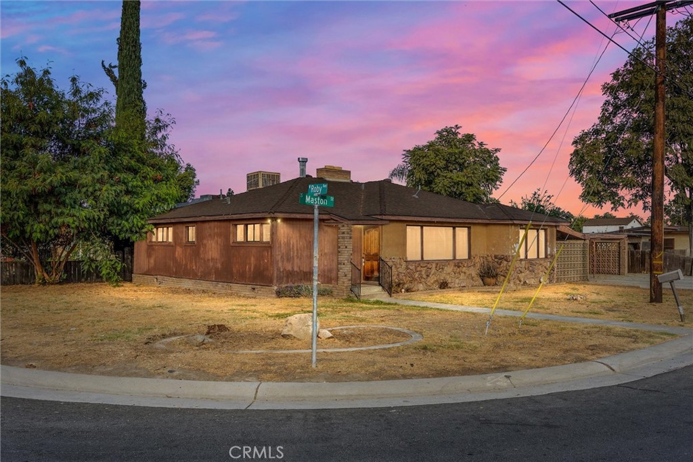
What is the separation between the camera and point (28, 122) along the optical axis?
76.4ft

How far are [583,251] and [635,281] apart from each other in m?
2.92

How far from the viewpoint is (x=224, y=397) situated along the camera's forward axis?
732cm

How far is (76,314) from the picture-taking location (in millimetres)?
15266

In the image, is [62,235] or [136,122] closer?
[62,235]

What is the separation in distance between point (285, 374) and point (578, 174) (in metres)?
34.9

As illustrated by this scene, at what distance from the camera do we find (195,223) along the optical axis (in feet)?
79.3

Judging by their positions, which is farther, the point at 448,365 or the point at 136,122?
the point at 136,122

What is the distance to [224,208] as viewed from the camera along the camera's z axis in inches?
926

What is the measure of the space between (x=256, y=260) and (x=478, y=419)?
49.9 feet

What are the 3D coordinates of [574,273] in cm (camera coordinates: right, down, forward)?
(1212, 226, 2906)

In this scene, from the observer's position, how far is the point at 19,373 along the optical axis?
327 inches

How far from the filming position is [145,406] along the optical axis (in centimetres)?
689

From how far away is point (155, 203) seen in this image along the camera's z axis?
26953 millimetres

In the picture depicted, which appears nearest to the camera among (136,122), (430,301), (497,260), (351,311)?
(351,311)

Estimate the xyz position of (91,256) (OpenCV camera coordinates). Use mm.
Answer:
(-11942, 1205, 25672)

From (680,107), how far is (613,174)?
20.6ft

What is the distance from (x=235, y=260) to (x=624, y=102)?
2976 cm

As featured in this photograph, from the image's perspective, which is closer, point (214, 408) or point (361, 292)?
point (214, 408)

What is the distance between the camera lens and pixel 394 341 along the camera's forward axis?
10.9 meters

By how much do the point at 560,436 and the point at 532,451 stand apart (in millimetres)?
619

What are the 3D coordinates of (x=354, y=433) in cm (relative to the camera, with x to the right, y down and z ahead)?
(8, 218, 590)

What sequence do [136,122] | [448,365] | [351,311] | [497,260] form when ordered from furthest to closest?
1. [136,122]
2. [497,260]
3. [351,311]
4. [448,365]
